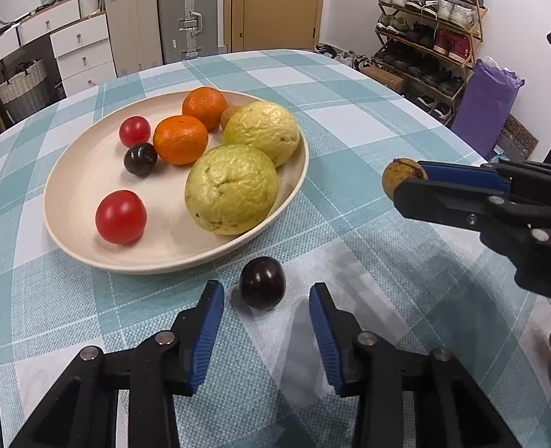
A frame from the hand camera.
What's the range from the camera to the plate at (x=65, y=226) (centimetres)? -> 14.7
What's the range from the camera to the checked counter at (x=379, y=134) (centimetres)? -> 28.7
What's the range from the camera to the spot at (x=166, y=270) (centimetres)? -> 13.0
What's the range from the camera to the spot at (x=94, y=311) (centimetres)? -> 13.2
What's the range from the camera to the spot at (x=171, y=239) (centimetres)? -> 16.7
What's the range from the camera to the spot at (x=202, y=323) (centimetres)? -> 8.6
